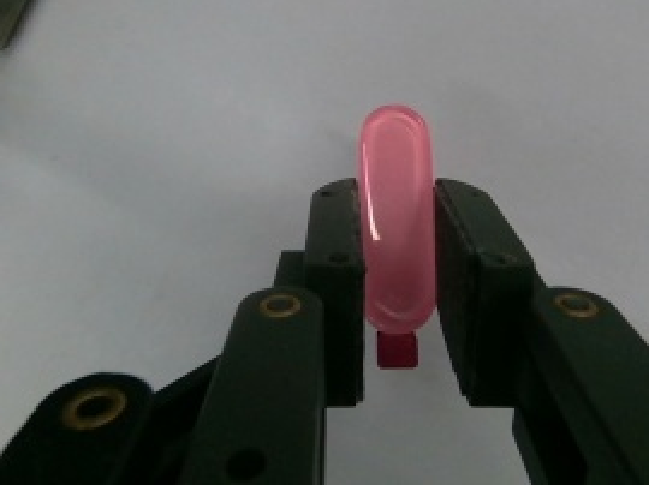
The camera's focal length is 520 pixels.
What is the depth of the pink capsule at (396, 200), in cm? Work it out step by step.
Physical span ≈ 4.4 cm
Edges: (393, 106), (402, 363)
Apparent span = √((402 - 393)² + (363 - 106)²) = 257 px
Depth = focal length × physical span / apparent span = 520 × 4.4 / 257 = 8.9 cm
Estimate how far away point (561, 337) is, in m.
0.065
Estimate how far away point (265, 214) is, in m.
0.140
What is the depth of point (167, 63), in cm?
14.4
